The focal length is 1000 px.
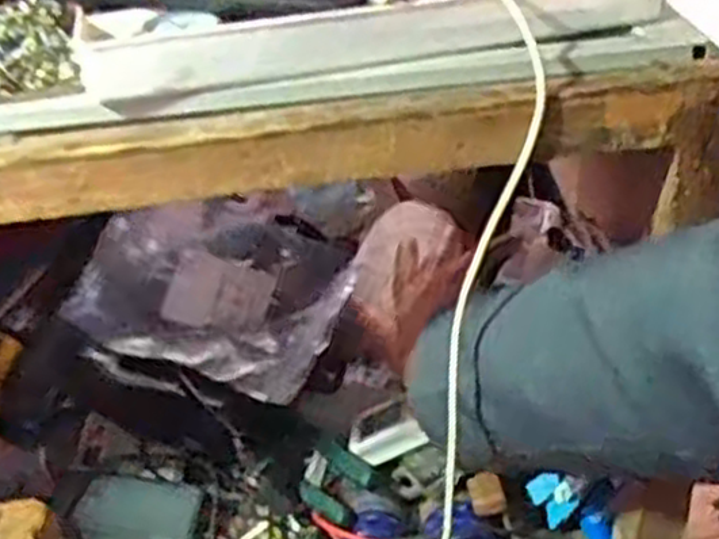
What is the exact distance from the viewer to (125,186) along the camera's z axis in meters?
0.437

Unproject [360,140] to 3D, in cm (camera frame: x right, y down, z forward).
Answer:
(0.1, -5.7, 43.7)

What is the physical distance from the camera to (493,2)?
43.8cm

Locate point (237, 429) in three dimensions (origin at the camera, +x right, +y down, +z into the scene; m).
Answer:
(-0.089, 0.117, 0.730)

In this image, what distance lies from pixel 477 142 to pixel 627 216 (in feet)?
0.879

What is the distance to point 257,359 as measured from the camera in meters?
0.760

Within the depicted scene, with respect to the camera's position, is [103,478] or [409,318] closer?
[409,318]

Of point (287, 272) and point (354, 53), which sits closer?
point (354, 53)

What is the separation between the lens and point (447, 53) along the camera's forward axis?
43.9 cm

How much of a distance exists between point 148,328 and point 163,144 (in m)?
0.385

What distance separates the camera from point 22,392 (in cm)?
75.2

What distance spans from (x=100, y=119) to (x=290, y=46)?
0.295 ft

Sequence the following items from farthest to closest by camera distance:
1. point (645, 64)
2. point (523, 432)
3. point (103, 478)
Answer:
point (103, 478) > point (523, 432) > point (645, 64)

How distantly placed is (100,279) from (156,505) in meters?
0.192

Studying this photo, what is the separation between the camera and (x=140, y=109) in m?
0.435

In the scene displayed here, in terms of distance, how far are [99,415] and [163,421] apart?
5.4 cm

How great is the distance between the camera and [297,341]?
2.508 ft

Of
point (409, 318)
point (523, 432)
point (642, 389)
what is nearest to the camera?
point (642, 389)

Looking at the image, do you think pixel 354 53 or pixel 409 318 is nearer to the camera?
pixel 354 53

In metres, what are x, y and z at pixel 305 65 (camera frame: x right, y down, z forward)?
(-0.024, -0.090, 0.435)

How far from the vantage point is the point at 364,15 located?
0.430 metres

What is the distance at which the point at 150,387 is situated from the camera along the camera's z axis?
29.49 inches

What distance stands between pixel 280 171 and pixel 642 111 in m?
0.161
